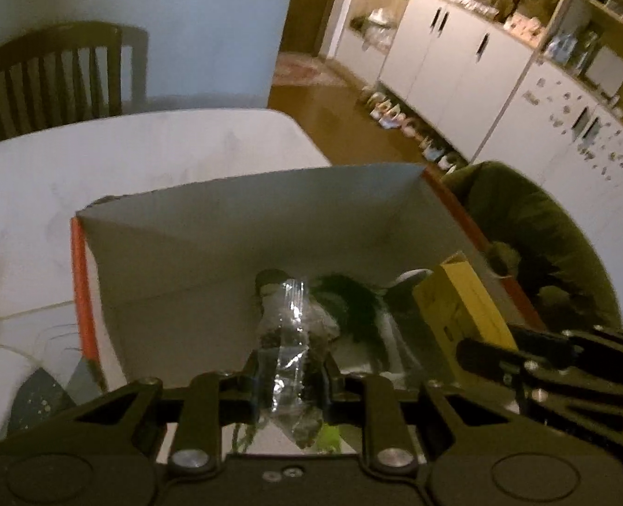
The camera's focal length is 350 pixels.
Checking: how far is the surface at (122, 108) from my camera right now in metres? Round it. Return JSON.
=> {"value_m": 1.0}
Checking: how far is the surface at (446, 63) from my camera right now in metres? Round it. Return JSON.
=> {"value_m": 1.7}
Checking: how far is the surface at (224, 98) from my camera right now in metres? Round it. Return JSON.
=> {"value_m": 1.1}
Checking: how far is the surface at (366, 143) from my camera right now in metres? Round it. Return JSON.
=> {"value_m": 1.9}
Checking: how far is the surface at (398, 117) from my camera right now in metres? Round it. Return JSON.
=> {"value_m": 2.1}
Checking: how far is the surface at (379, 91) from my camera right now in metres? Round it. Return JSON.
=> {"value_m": 2.2}
